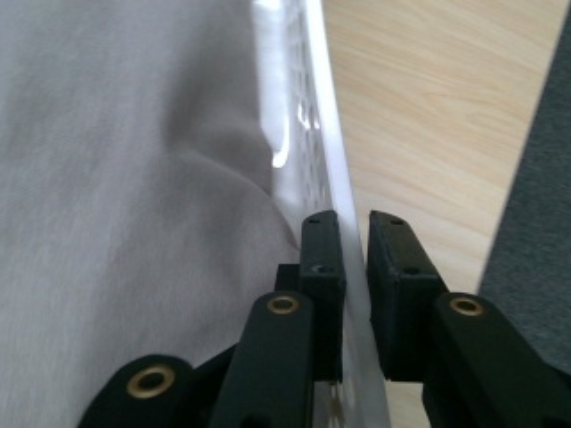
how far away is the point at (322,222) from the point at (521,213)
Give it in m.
About 1.027 m apart.

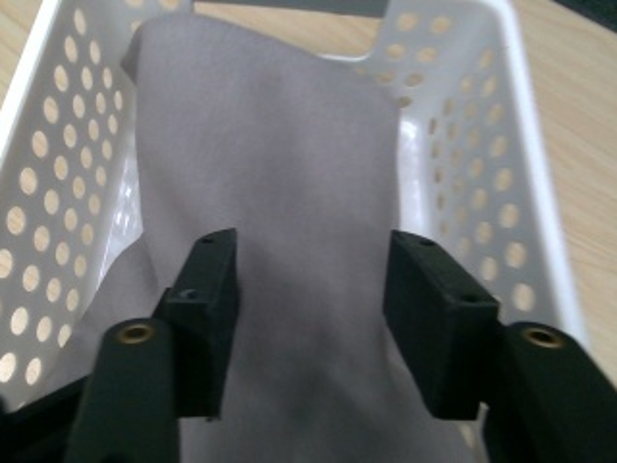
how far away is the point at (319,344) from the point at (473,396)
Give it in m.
About 0.099 m apart.

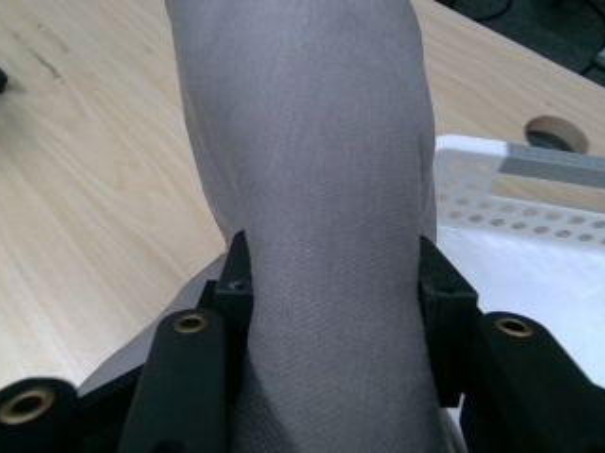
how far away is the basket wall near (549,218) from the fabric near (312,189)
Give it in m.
About 0.239 m apart.

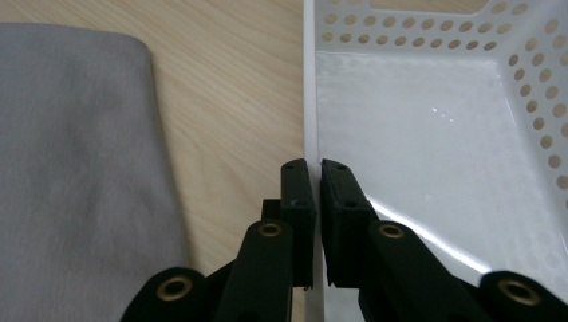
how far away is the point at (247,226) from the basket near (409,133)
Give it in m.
About 0.126 m apart.

